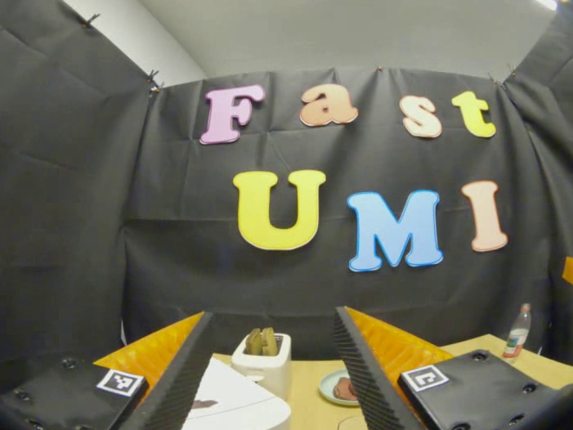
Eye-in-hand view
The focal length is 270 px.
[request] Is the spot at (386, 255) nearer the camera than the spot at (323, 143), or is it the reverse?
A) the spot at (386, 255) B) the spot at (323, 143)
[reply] A
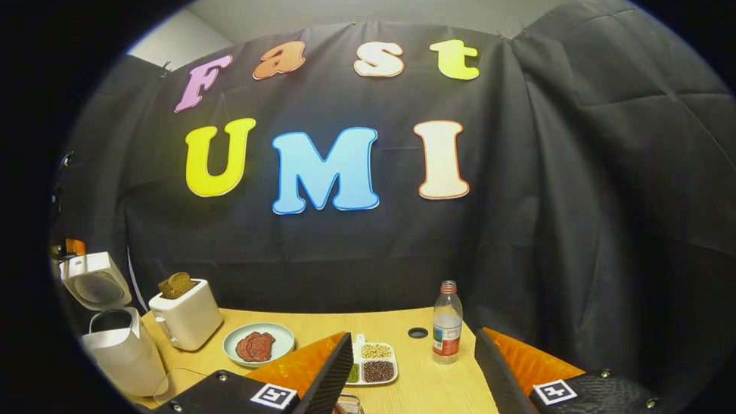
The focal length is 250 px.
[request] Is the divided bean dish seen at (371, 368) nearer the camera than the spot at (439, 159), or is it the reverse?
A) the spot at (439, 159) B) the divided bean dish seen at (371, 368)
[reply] B
